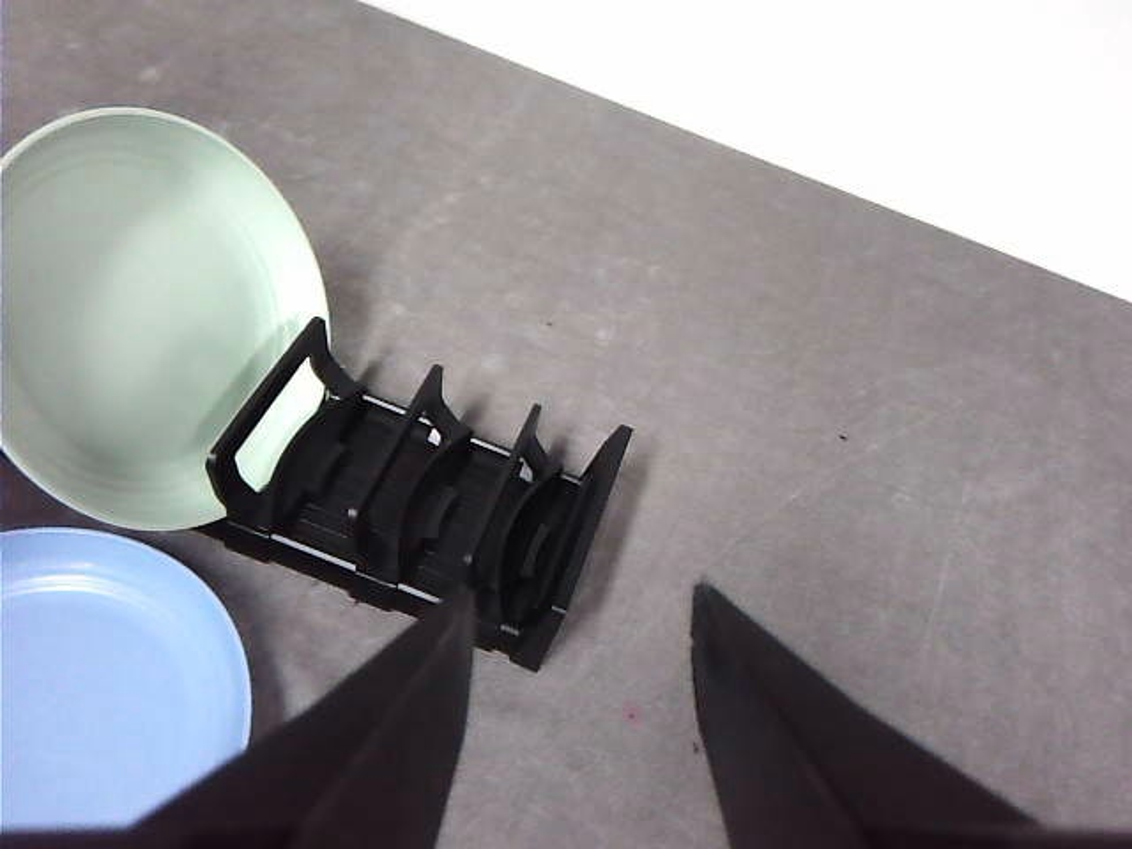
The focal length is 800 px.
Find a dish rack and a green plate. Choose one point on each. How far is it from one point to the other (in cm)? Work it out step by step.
Dish rack: pixel (372, 520), depth: about 43.3 cm
Green plate: pixel (163, 278), depth: about 40.7 cm
Gap across the image: about 16.0 cm
Depth gap = 43.3 - 40.7 = 2.6 cm
Total distance = sqrt(gap across the image^2 + depth gap^2) = sqrt(16.0^2 + 2.6^2) = 16.2 cm
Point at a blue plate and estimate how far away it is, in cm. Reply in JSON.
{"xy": [124, 690], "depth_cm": 37.3}
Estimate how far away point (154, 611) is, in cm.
39.1
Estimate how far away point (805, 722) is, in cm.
8.0
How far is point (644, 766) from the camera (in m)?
0.41
